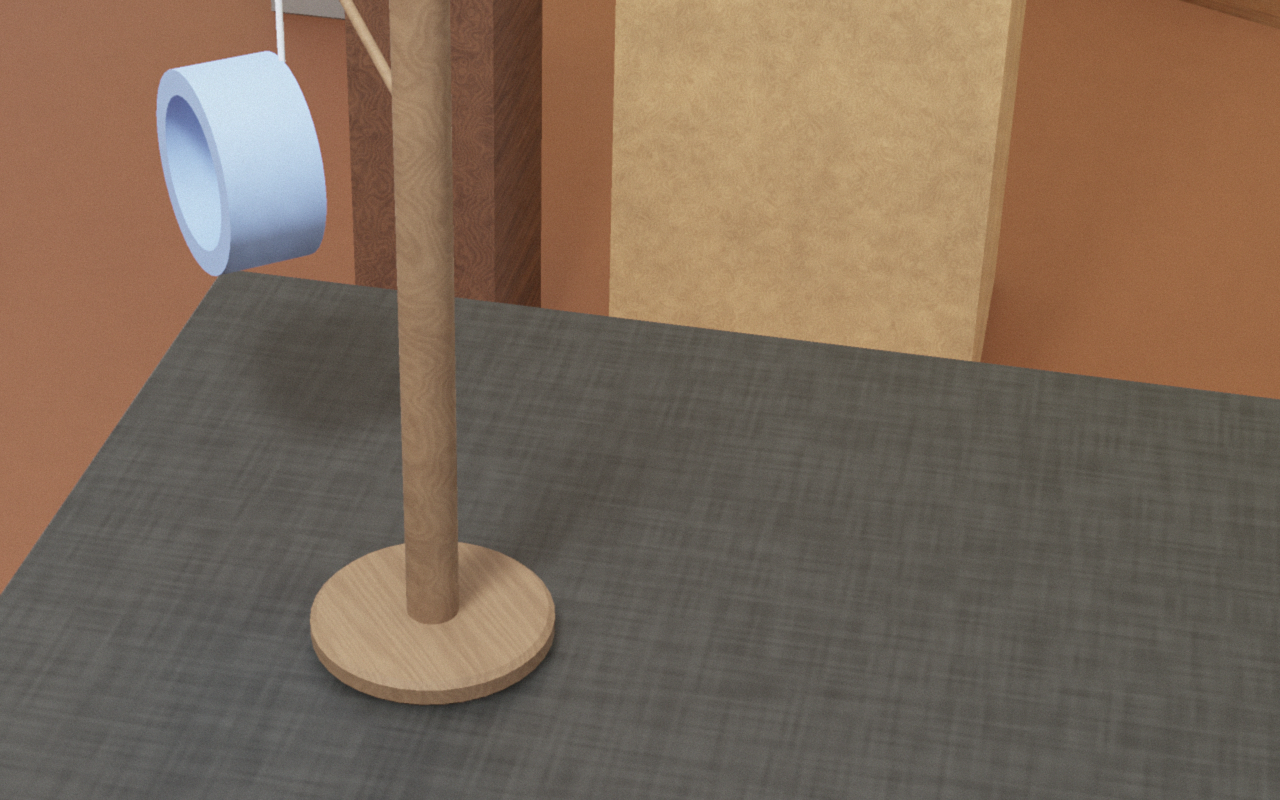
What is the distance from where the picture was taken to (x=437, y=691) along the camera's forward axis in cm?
117.9

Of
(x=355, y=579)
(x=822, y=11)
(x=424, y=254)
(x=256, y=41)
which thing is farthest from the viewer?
(x=256, y=41)

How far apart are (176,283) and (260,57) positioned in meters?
1.636

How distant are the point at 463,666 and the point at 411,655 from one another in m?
0.025

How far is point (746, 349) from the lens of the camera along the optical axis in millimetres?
1458

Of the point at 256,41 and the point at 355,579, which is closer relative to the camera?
the point at 355,579

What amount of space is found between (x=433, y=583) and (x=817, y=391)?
1.006 ft

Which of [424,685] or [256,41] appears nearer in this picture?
[424,685]

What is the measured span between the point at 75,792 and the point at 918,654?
0.394 metres

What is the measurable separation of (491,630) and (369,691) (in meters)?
0.065

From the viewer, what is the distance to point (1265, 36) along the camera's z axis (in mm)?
3463

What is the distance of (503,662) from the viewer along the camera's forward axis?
1.192 m

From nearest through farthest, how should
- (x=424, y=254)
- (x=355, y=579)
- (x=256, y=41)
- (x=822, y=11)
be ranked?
(x=424, y=254), (x=355, y=579), (x=822, y=11), (x=256, y=41)

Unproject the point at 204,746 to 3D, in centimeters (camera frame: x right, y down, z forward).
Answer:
(-19.5, 15.5, 115.8)

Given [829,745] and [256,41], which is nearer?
[829,745]

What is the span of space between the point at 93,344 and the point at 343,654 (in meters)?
1.603

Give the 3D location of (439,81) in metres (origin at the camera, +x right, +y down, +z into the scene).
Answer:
(-0.083, -0.131, 1.068)

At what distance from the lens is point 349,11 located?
3.705 ft

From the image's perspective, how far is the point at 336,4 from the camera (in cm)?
341.9

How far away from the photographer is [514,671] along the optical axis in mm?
1193

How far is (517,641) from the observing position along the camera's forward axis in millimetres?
1205

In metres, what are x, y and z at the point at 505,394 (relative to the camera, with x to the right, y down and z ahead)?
(-0.073, -0.003, 1.412)

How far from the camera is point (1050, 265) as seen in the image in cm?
292.1
